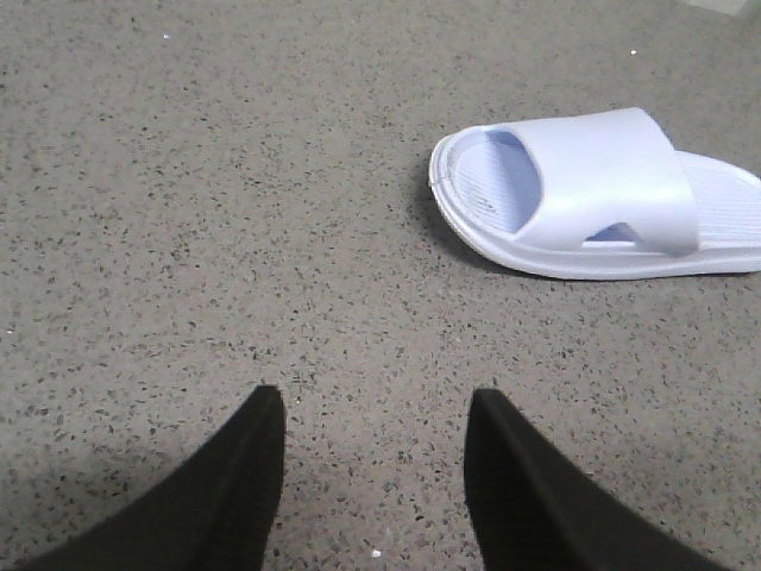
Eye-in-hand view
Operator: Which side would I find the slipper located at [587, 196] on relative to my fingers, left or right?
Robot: right
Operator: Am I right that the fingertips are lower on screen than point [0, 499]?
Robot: no
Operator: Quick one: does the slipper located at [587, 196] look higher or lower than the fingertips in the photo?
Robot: higher
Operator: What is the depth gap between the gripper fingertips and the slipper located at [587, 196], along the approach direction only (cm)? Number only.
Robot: 17.5
